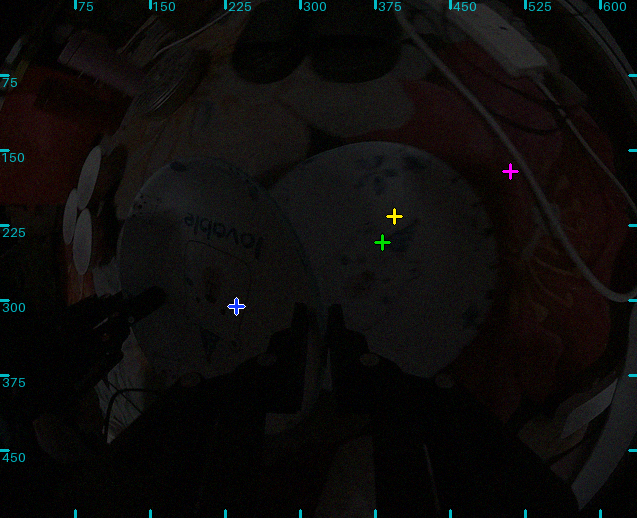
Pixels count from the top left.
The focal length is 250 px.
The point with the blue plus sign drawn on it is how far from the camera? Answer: 15.0 cm
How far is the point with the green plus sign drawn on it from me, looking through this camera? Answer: 18.1 cm
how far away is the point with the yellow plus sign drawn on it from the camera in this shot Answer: 17.6 cm
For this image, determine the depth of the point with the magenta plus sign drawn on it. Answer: 17.1 cm
